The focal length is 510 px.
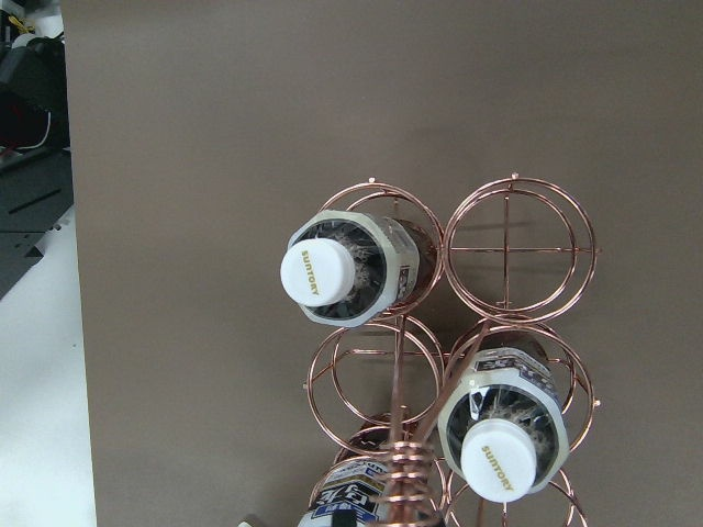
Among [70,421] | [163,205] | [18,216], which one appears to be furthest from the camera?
[70,421]

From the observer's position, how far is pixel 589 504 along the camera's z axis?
1.421 feet

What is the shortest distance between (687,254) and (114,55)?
20.62 inches

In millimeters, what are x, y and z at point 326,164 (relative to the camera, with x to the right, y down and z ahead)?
(-22, -90, 447)

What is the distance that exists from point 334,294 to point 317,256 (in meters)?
0.020

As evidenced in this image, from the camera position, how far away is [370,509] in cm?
29.6

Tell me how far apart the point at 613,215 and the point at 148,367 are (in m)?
0.433

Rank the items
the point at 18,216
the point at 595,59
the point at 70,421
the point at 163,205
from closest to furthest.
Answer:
the point at 595,59
the point at 163,205
the point at 18,216
the point at 70,421

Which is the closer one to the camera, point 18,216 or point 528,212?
point 528,212

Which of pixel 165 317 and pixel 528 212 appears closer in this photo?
pixel 528 212

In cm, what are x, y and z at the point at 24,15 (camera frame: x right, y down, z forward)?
(-37.3, -28.6, 57.7)

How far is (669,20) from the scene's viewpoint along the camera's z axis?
1.316 ft

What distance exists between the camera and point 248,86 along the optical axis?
45.2 centimetres

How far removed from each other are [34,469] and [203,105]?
1.630 ft

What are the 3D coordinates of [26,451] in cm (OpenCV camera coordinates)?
(-39.8, 22.7, 62.3)

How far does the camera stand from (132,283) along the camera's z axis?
0.480 m

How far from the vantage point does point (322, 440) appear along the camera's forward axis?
0.463 meters

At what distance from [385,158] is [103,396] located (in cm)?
35.0

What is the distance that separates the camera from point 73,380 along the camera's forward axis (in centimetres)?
60.5

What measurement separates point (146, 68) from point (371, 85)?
207mm

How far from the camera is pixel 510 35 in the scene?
0.419 metres

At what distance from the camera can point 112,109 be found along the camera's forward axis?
1.546 ft

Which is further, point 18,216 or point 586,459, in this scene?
point 18,216
